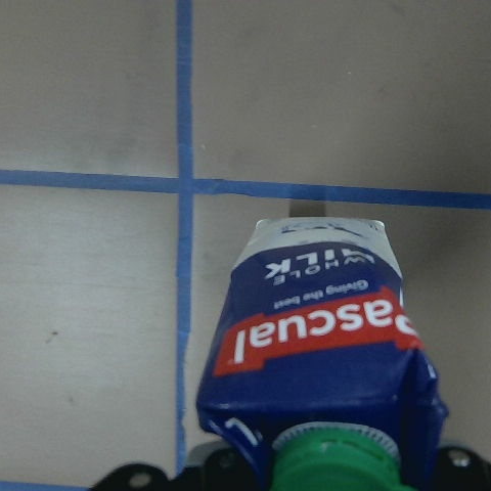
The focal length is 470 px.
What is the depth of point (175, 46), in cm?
29.5
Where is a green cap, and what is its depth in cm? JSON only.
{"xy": [323, 459], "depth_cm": 10.3}
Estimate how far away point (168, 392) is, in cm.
34.3
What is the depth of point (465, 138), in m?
0.30
